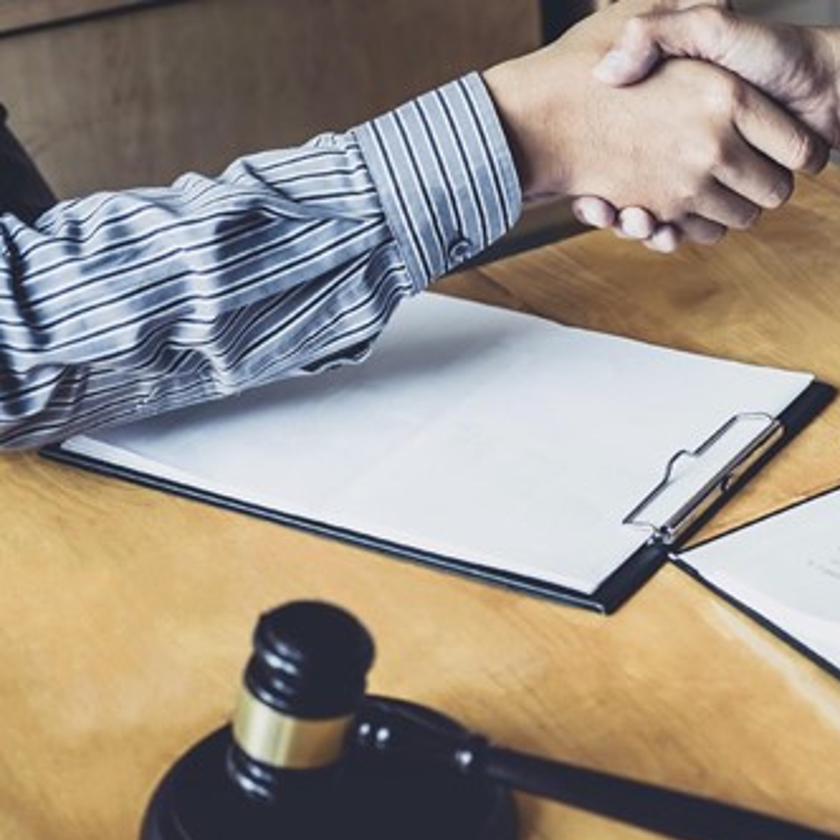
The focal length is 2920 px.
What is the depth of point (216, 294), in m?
1.446
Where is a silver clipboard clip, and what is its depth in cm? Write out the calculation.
Pixel: (714, 481)
Opposite edges: (643, 527), (778, 418)
Span in the image = √((778 - 643)² + (527 - 418)²) = 174 px
True span ≈ 8.2 cm
Distance from the camera = focal length × true span / span in the image = 2920 × 8.2 / 174 = 137.6 cm
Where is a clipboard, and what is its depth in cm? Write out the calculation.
Pixel: (507, 568)
Opposite edges: (44, 454), (833, 393)
Span in the image = √((833 - 44)² + (454 - 393)²) = 791 px
True span ≈ 38.3 cm
Distance from the camera = focal length × true span / span in the image = 2920 × 38.3 / 791 = 141.4 cm
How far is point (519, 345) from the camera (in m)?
1.523
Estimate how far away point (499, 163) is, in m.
1.533
